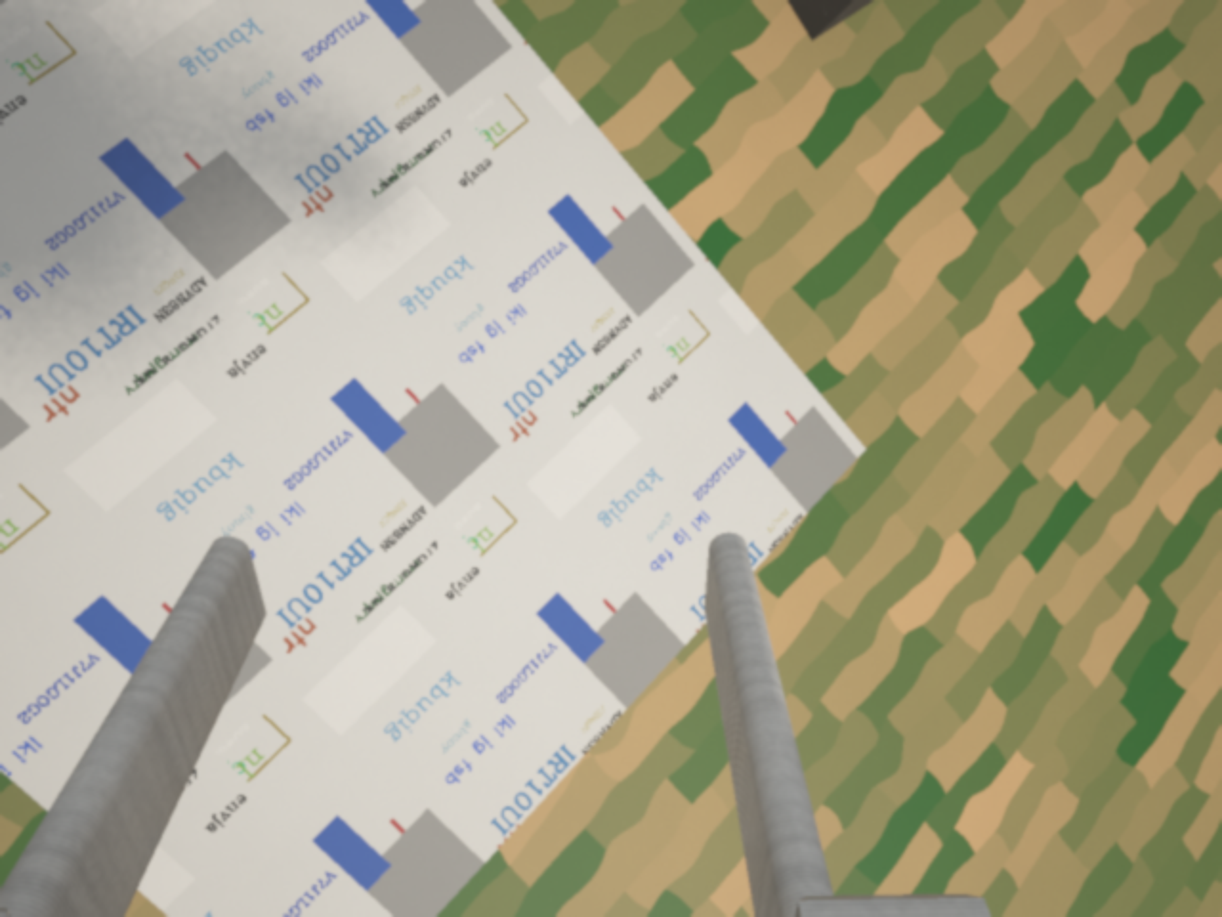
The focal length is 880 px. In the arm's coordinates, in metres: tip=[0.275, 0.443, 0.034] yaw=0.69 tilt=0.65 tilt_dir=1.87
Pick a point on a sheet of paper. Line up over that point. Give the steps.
Sheet of paper: pixel (363, 413)
Going straight down, the gripper lands at: (421, 540)
Offset right in the picture: about -0.014 m
Offset up in the picture: about 0.031 m
Picture right, in the arm's axes = (cos(yaw), sin(yaw)) = (cos(0.69), sin(0.69)) = (0.771, 0.637)
Picture up, in the arm's axes = (-sin(yaw), cos(yaw)) = (-0.637, 0.771)
Move = offset right * picture right + offset up * picture up = -0.014 * (0.771, 0.637) + 0.031 * (-0.637, 0.771) = (-0.031, 0.015) m
Goal = tip + move = (0.275, 0.443) + (-0.031, 0.015) = (0.244, 0.458) m
Distance to move = sqrt((-0.031)^2 + 0.015^2) = 0.034 m
Lined up before moving (within 0.02 m)? 0.034 >= 0.02, so no
